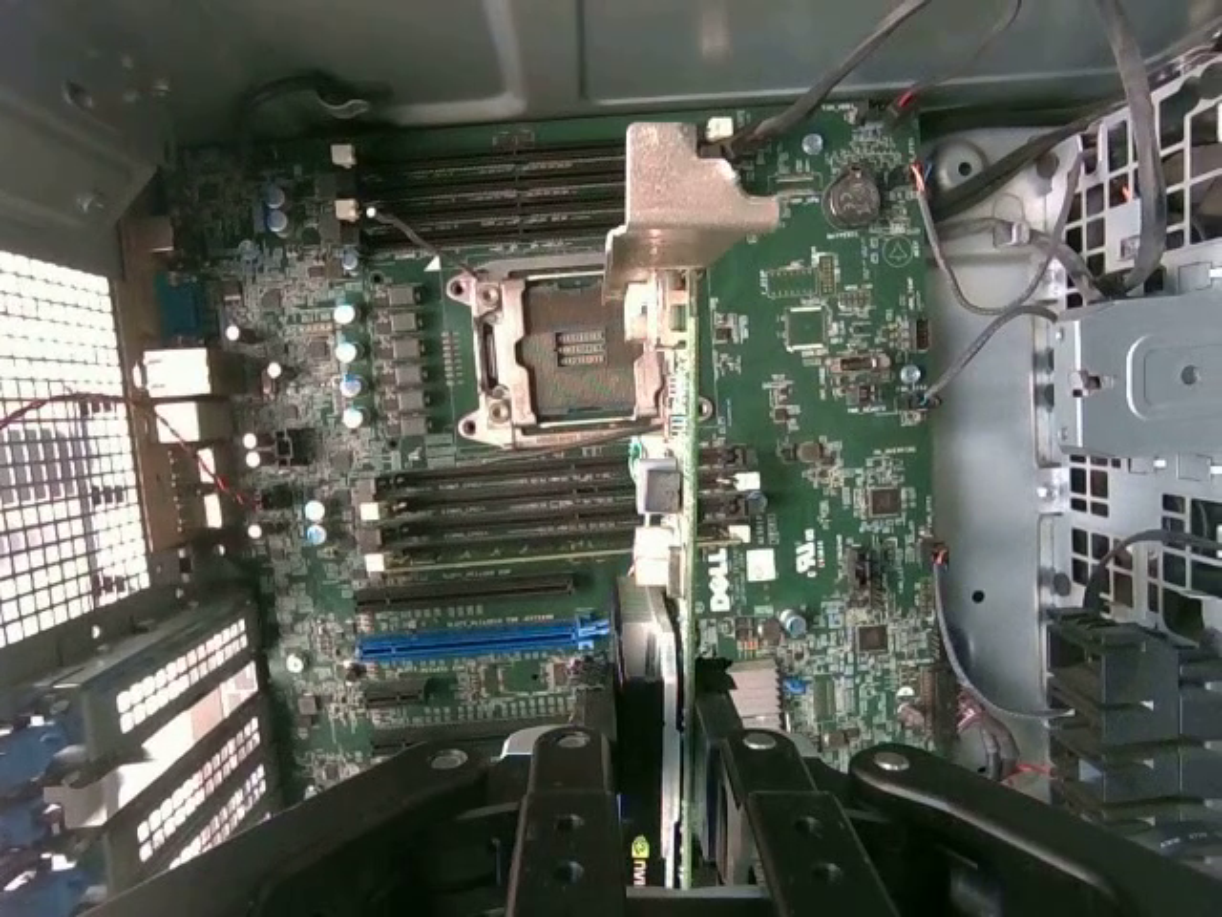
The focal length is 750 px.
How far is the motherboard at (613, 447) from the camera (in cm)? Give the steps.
True size ≈ 28.8 cm
Edges: (213, 471), (924, 429)
Apparent size = √((924 − 213)² + (471 − 429)²) = 712 px
Depth = focal length × true size ÷ apparent size = 750 × 28.8 ÷ 712 = 30.3 cm
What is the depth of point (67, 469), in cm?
23.6
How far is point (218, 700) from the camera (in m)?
0.278
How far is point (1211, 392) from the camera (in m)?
0.232
